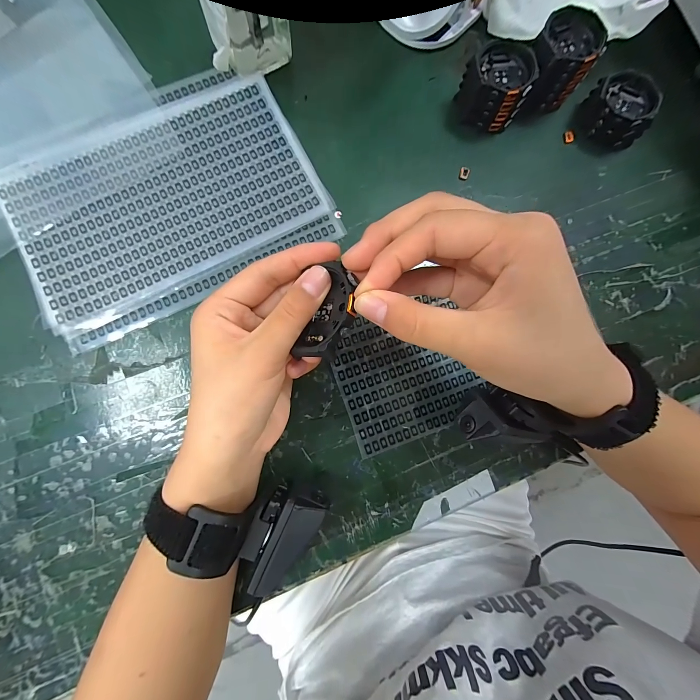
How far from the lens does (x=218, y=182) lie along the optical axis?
24.5 cm

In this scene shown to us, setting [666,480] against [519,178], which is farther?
[519,178]

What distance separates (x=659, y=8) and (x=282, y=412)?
0.456m

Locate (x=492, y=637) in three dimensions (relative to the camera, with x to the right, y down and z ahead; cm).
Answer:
(12.5, 25.2, 26.3)

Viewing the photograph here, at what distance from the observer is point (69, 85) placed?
249 millimetres

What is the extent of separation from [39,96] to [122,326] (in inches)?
8.15

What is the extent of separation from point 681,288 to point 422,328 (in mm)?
306

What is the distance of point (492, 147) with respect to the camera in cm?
27.8

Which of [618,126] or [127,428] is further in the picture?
[618,126]

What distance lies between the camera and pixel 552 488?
973mm

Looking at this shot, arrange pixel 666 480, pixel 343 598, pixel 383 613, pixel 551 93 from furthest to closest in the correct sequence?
pixel 343 598, pixel 383 613, pixel 551 93, pixel 666 480

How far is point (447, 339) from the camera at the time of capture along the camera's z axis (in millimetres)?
129

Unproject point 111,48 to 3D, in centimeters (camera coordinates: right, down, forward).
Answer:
(-19.9, -25.2, 25.1)

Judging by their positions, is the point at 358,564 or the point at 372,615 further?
the point at 358,564

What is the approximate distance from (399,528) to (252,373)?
0.173 m

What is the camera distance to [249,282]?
16.8cm

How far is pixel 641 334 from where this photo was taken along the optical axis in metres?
0.262

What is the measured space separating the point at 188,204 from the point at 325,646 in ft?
1.591

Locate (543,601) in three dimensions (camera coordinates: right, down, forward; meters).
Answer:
(0.185, 0.240, 0.287)

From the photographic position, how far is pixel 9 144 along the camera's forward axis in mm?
237

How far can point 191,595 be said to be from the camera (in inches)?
6.49

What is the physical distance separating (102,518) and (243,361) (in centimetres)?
18.2

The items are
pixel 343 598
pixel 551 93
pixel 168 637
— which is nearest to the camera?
pixel 168 637
